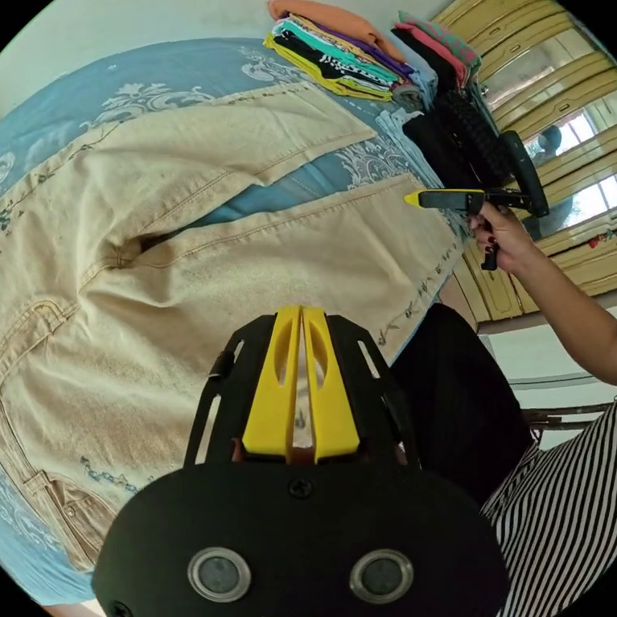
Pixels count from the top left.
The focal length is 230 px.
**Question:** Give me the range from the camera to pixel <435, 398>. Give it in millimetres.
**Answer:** Around 389 mm

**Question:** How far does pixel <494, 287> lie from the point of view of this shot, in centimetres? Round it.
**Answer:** Around 167 cm

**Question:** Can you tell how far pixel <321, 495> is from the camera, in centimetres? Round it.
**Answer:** Around 4 cm

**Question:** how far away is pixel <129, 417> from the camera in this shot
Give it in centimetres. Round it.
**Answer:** Around 20 cm

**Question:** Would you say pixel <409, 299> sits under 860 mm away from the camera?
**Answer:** Yes

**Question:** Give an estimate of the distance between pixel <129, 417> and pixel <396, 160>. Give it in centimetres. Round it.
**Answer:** Around 89 cm

